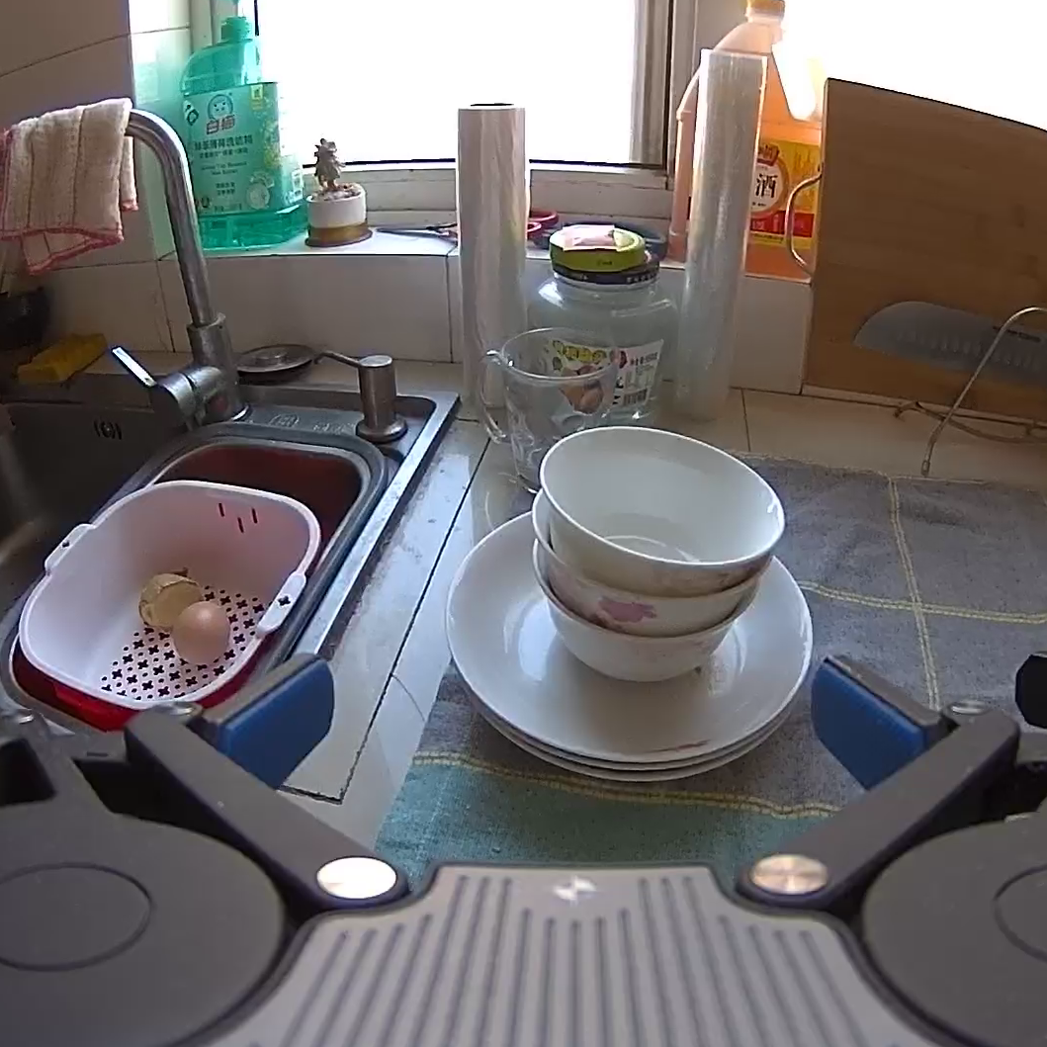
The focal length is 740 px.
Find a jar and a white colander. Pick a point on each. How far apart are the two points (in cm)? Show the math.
Jar: at (600, 294), depth: about 53.5 cm
White colander: at (248, 543), depth: about 51.7 cm
Gap across the image: about 32.3 cm
Depth gap = 53.5 - 51.7 = 1.8 cm
Total distance = sqrt(gap across the image^2 + depth gap^2) = sqrt(32.3^2 + 1.8^2) = 32.4 cm
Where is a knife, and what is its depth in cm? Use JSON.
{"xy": [908, 329], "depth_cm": 52.8}
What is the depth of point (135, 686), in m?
0.44
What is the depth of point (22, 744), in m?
0.07
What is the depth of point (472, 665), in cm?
33.1
